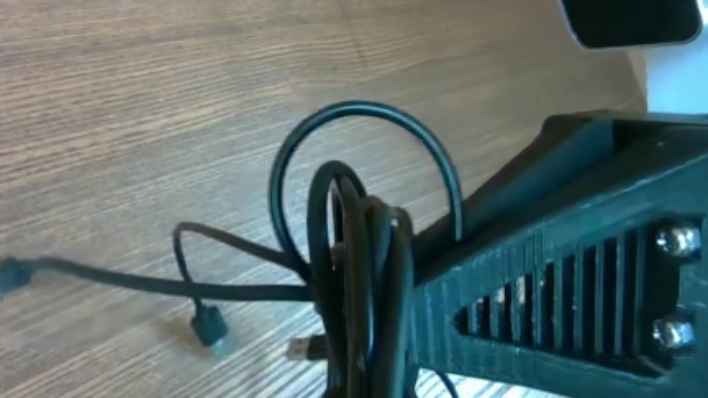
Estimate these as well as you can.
Operator: Need depth of the spot at pixel [12, 308] from the camera. Reply in plain English.
Robot: It's 8.8 inches away.
Operator: Depth reading at the spot at pixel [680, 167]? Reply in plain English.
Robot: The depth is 4.1 inches.
Operator: Please tell me whether the spot at pixel [105, 256] or the spot at pixel [240, 212] is farther from the camera. Reply in plain English.
Robot: The spot at pixel [240, 212], I'd say.
Operator: Compared with the spot at pixel [100, 310], is the spot at pixel [118, 72] closer to the camera? Return a boolean.
Robot: False
Operator: Is the spot at pixel [71, 202] nearer than 20 inches to the camera or not? Return a boolean.
Robot: True
